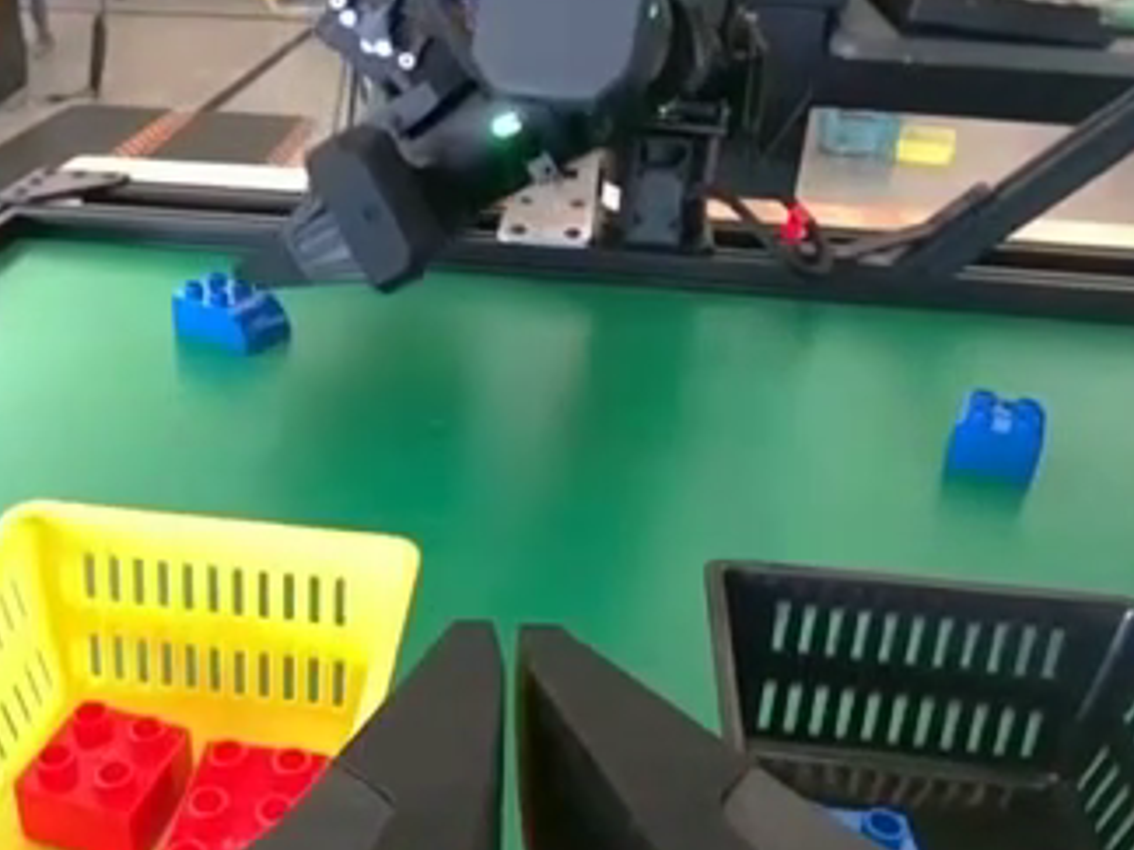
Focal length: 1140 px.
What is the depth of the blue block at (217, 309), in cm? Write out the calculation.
True span: about 5.7 cm
Opposite edges: (172, 300), (289, 325)
Apparent span = sqrt((289 - 172)^2 + (325 - 300)^2) = 120 px
Depth = focal length * true span / apparent span = 1140 * 5.7 / 120 = 54.1 cm
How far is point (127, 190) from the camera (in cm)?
70.0
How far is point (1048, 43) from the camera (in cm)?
90.8
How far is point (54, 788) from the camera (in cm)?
27.6
